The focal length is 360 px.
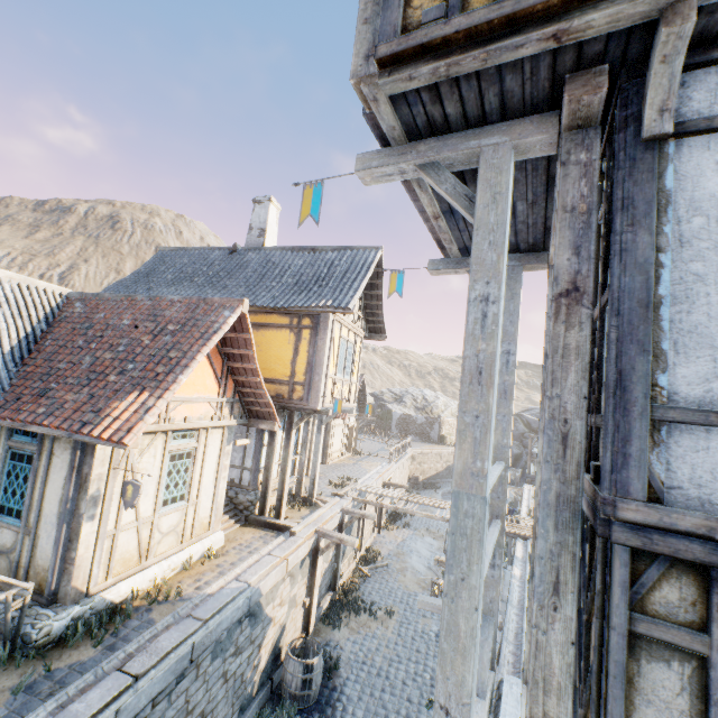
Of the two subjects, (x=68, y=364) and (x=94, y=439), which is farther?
(x=68, y=364)

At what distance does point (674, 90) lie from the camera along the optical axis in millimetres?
2199

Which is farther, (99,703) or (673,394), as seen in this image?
(99,703)

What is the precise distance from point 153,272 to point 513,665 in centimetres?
1639

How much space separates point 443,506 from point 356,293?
9.88 metres

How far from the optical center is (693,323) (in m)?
2.13

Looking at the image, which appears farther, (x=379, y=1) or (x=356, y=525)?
(x=356, y=525)

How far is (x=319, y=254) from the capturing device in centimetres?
1379

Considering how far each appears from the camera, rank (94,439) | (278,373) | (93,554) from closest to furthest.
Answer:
1. (94,439)
2. (93,554)
3. (278,373)

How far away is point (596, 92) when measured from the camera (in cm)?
242

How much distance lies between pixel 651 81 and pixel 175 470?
9488 mm

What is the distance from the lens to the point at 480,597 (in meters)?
2.67

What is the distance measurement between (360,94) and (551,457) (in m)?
3.18

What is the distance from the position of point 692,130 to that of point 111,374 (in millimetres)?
8505

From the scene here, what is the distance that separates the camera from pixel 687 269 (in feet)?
7.16

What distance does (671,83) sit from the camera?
219cm

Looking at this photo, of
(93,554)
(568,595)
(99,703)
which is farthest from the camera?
(93,554)

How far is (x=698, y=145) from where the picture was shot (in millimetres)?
2244

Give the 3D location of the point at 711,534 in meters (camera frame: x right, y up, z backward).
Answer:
(1.90, -0.95, -1.94)

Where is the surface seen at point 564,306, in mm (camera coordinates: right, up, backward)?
(1497, 379, -2611)

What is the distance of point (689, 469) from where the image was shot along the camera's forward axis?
2.05m

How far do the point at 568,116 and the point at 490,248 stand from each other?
1.04 metres

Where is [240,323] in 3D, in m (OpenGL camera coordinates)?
(-2.82, 0.84, -8.54)
